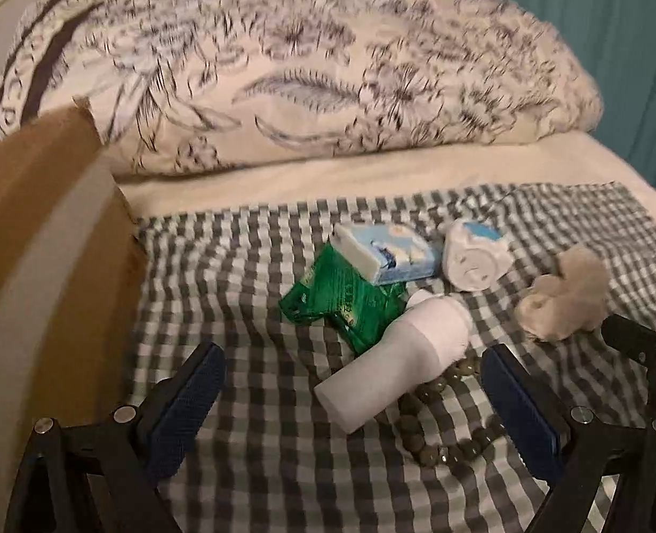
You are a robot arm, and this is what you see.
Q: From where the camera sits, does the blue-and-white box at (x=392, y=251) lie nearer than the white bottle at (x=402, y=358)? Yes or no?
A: no
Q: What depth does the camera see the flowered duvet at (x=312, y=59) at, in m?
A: 0.306 m or so.
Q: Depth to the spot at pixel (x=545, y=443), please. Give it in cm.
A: It's roughly 6.0 cm from the lens.
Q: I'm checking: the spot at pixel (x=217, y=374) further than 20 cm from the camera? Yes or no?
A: no
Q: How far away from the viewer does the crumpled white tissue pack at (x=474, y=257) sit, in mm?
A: It's 210 mm away.
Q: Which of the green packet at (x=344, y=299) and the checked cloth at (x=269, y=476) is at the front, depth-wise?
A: The checked cloth is nearer the lens.
